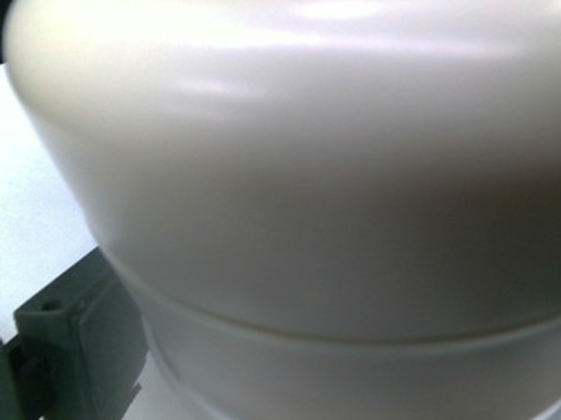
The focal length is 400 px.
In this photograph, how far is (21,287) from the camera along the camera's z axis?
0.172 metres

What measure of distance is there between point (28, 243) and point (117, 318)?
147 mm

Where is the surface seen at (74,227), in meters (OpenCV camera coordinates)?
(-0.096, 0.008, 0.196)

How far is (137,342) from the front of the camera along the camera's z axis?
7.8 centimetres

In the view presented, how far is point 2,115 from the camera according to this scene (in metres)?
0.291

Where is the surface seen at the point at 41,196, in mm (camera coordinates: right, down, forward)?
(-122, -7, 217)

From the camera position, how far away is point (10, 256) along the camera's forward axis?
18.6 cm

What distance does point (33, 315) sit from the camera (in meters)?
0.060

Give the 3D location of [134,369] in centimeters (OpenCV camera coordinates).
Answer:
(-2.7, 3.0, 7.7)

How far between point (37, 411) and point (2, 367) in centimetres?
1.1

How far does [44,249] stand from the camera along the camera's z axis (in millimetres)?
187

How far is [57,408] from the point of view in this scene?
2.57 inches

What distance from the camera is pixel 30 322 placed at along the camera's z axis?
2.36 inches

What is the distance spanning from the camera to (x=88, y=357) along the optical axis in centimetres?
6.3
